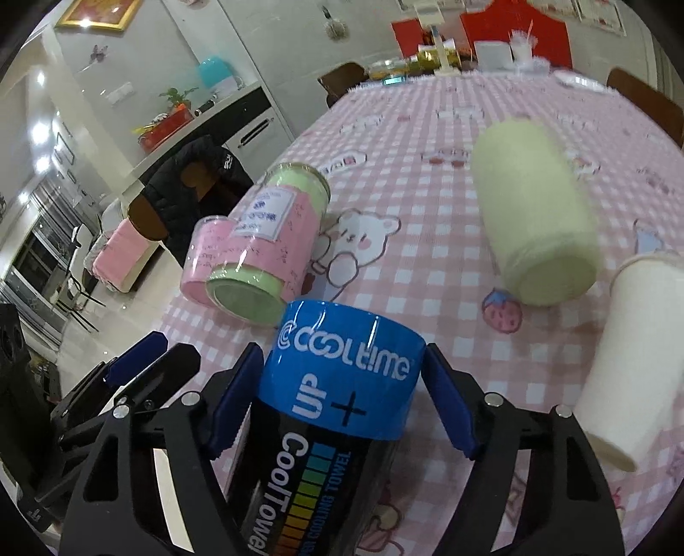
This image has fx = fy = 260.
Relative to the camera, the point at <145, 252> is deeper than the point at <282, 372> by 200.8 cm.
The point at <181, 359> lies at roughly 10.7 cm from the camera.
The point at <275, 66> appears at a camera distance of 103.1 cm.
The real-world distance between the point at <181, 359> and the point at <282, 372> is approximately 6.1 cm.
From the camera's viewpoint, the closer of the point at <155, 246> and the point at <521, 284> is the point at <521, 284>.
The point at <138, 303> has a depth from the camera of 187.1 cm.
